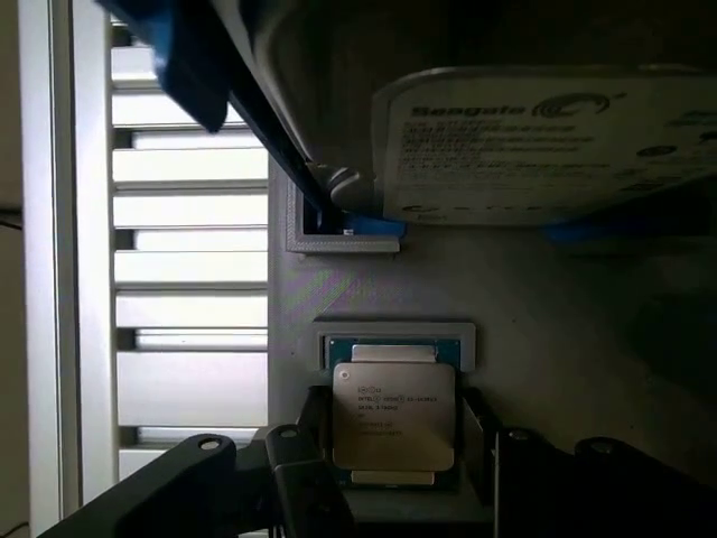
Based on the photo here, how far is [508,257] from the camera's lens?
16.1 cm

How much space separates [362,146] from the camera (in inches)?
2.52

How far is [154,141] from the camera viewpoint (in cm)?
17.5

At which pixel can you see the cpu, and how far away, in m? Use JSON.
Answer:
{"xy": [393, 413], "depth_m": 0.148}

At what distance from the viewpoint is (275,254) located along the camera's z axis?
16.5 centimetres

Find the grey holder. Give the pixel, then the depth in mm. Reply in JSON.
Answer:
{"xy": [394, 331], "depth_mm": 154}

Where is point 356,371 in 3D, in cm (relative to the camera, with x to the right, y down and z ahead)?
(0.0, 3.3, 14.9)

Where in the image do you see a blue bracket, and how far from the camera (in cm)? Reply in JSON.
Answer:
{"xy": [185, 55], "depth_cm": 3.7}

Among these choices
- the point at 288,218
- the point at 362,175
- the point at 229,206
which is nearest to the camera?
the point at 362,175

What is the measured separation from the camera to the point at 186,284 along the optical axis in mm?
175

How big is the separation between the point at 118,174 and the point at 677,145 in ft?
0.60

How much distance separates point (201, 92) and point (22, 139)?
18.2 cm

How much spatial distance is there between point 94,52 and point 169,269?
91 mm

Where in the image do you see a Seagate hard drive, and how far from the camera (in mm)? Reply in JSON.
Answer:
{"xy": [550, 140], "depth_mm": 60}

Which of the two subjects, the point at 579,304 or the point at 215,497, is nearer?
the point at 215,497

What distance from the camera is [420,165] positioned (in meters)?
0.07

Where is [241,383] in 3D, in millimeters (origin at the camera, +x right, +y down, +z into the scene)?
(-46, 43, 174)

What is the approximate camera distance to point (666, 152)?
0.07 meters

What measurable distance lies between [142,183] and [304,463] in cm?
13.5

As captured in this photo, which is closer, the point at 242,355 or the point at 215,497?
the point at 215,497

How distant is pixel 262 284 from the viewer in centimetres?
17.2
